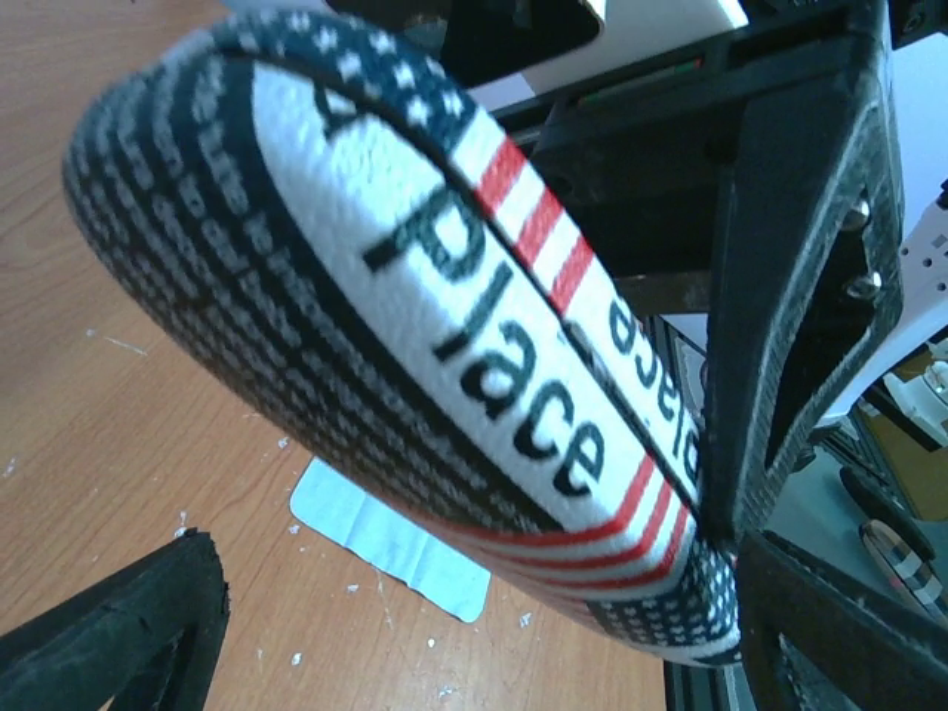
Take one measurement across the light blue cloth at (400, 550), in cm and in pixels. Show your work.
Real span ≈ 13.8 cm
Opposite edges: (299, 483), (483, 605)
Span in pixels = √((483 - 299)² + (605 - 483)²) = 221 px
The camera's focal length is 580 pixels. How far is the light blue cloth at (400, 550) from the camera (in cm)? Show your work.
Distance from the camera = focal length · real span / span in pixels = 580 · 13.8 / 221 = 36.2 cm
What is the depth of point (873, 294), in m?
0.119
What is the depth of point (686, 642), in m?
0.104
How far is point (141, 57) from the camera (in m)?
0.518
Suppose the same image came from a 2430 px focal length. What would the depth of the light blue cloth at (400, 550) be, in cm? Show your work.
Distance from the camera = focal length · real span / span in pixels = 2430 · 13.8 / 221 = 151.7 cm
